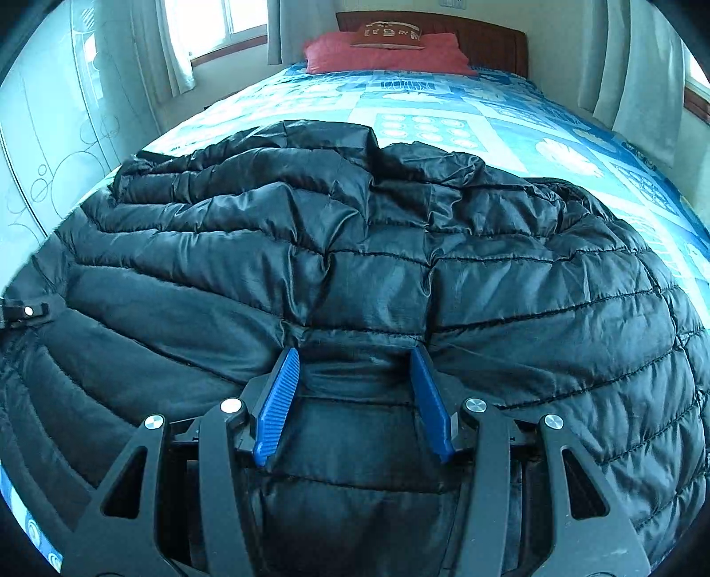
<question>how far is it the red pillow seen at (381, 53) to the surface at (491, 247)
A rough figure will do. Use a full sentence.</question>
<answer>The red pillow seen at (381, 53) and the surface at (491, 247) sit about 127 cm from each other.</answer>
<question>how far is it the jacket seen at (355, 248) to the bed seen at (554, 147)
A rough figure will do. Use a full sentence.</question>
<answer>The jacket seen at (355, 248) and the bed seen at (554, 147) sit about 44 cm from each other.</answer>
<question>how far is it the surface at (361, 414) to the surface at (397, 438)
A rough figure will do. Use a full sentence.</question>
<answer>The surface at (361, 414) and the surface at (397, 438) sit about 2 cm from each other.</answer>
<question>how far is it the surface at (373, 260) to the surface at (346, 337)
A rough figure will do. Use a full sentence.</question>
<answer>The surface at (373, 260) and the surface at (346, 337) sit about 4 cm from each other.</answer>
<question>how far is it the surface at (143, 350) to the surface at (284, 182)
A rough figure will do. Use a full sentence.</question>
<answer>The surface at (143, 350) and the surface at (284, 182) sit about 12 cm from each other.</answer>
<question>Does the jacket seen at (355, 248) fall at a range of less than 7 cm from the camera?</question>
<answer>no</answer>
